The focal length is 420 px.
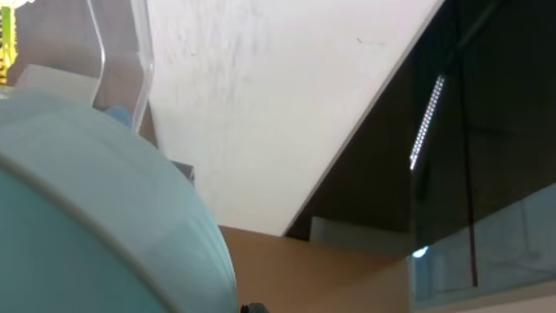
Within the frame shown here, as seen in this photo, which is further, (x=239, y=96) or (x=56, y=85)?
(x=239, y=96)

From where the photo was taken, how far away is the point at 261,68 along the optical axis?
2.036ft

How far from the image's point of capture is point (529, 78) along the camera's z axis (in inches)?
50.00

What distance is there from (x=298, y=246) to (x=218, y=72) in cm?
82.4

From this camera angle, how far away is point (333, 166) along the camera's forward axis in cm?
87.6

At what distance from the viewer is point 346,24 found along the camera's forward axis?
534 mm

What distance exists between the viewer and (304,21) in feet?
1.748

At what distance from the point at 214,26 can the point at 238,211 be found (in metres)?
0.693

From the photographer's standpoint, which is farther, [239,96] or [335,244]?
[335,244]

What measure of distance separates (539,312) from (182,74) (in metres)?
1.779

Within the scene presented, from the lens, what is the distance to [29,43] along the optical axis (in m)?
0.260

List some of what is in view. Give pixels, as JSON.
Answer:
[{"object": "bowl", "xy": [7, 264]}]

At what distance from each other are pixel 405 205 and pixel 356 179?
0.243 meters

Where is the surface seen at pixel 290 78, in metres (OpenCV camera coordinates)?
(0.016, -0.115, 0.637)

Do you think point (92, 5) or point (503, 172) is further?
point (503, 172)

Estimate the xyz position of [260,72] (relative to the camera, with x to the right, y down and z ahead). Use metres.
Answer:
(-0.028, -0.124, 0.627)

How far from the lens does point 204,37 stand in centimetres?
57.1

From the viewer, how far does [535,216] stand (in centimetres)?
166.7
